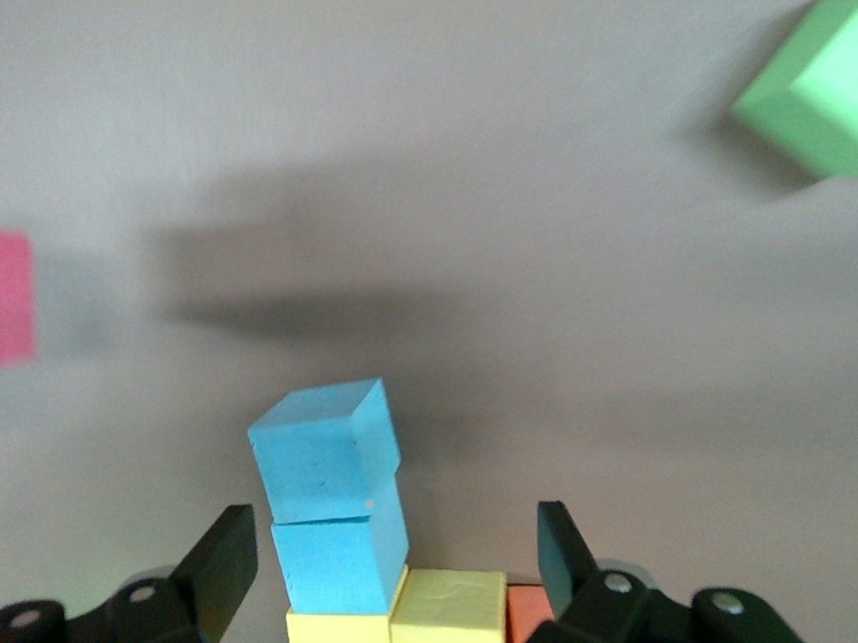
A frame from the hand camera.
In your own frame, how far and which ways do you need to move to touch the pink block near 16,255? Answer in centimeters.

left 26.8 centimetres; up 8.4 centimetres; forward 19.7 centimetres

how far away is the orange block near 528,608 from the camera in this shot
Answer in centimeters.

approx. 32.3 centimetres

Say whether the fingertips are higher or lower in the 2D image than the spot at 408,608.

higher

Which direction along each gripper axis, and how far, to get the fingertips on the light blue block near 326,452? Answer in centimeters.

left 4.4 centimetres; down 2.2 centimetres; forward 11.1 centimetres

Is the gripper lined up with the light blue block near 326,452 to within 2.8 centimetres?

no

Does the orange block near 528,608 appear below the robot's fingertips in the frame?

yes

